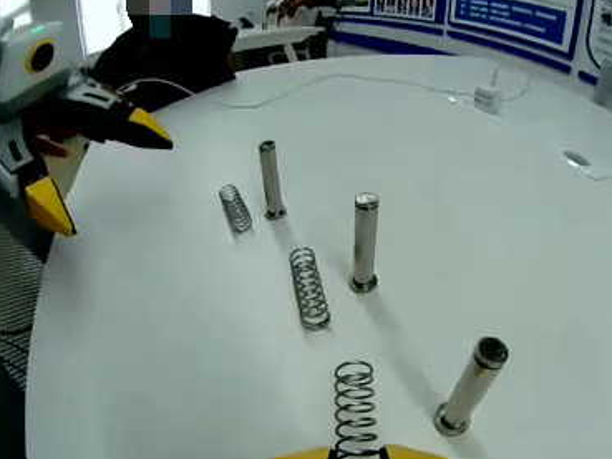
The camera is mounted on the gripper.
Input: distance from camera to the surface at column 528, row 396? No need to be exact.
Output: The camera is separated from the surface at column 528, row 396 by 130 millimeters.
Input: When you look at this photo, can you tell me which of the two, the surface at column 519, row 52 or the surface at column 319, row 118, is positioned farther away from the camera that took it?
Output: For the surface at column 519, row 52 versus the surface at column 319, row 118, the deeper object is the surface at column 519, row 52.
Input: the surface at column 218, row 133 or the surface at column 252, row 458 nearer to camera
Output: In the comparison between the surface at column 218, row 133 and the surface at column 252, row 458, the closer to the camera is the surface at column 252, row 458.
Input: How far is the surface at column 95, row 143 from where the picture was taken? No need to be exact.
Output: The distance between the camera and the surface at column 95, row 143 comes out to 509 millimeters.
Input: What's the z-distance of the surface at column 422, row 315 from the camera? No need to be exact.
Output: The depth of the surface at column 422, row 315 is 180 millimeters.
